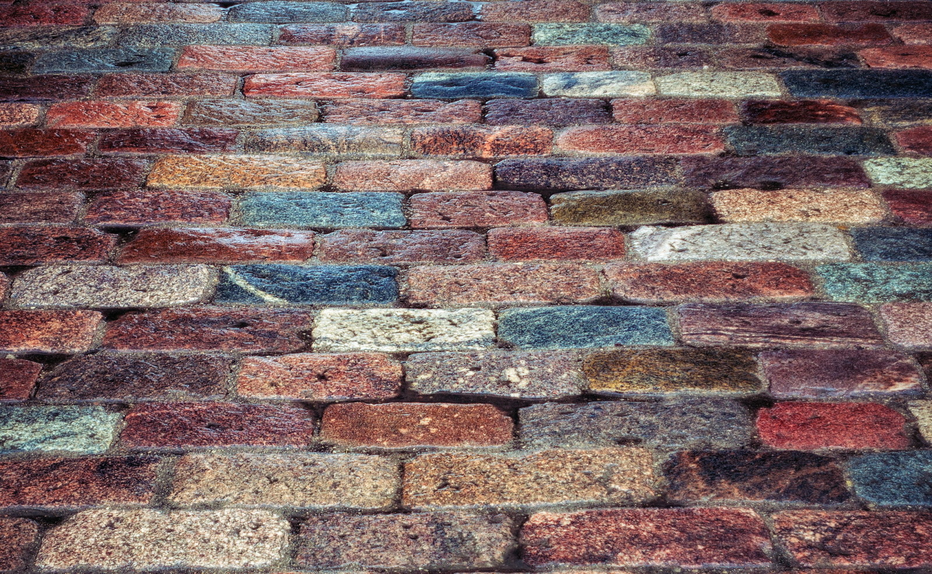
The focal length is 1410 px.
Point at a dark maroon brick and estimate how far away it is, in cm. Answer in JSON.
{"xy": [212, 329], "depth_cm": 154.4}
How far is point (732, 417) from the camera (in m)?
1.431
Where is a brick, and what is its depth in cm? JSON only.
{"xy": [529, 478], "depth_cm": 136.5}
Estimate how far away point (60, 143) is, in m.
1.854
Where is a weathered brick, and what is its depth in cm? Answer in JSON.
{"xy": [416, 425], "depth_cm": 142.7}
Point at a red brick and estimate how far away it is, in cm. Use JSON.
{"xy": [648, 538], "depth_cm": 130.4}
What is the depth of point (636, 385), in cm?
146.7
